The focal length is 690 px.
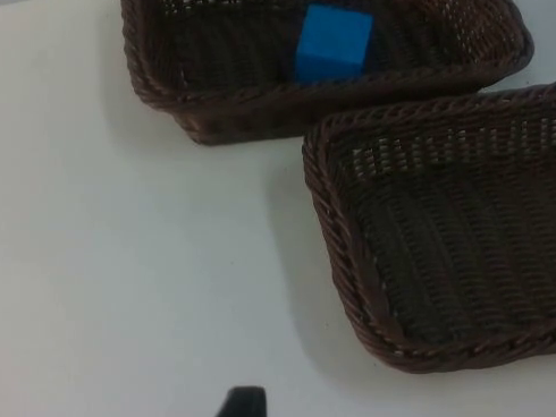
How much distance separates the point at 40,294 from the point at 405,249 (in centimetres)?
24.1

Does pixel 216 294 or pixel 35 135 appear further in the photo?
pixel 35 135

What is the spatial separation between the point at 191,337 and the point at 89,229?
11.3cm

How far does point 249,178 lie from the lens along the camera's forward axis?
518mm

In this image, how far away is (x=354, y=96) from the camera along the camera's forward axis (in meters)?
0.49

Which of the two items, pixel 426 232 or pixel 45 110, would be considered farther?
pixel 45 110

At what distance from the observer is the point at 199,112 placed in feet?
1.56

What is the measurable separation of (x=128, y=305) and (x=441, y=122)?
0.802 ft

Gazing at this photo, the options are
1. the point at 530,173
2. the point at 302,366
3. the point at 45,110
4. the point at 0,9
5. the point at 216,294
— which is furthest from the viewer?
the point at 0,9

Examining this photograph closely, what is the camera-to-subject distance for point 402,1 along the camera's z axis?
624mm

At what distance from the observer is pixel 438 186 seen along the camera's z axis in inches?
19.70

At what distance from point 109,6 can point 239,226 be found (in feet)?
0.89

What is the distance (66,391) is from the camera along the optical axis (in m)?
0.41

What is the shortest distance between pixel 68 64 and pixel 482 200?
351 millimetres

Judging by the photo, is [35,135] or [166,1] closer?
[35,135]

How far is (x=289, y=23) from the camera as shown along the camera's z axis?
0.60m

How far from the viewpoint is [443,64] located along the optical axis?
1.883 ft

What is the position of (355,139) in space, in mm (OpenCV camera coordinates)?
(53, -47, 477)

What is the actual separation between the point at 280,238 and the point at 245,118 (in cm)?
9.1

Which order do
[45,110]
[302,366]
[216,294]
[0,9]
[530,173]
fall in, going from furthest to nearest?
[0,9] → [45,110] → [530,173] → [216,294] → [302,366]

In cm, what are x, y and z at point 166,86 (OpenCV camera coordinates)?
(-7.6, -8.2, 47.8)

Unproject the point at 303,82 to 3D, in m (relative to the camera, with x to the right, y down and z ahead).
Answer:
(0.019, -0.095, 0.528)

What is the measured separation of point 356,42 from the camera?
512 mm
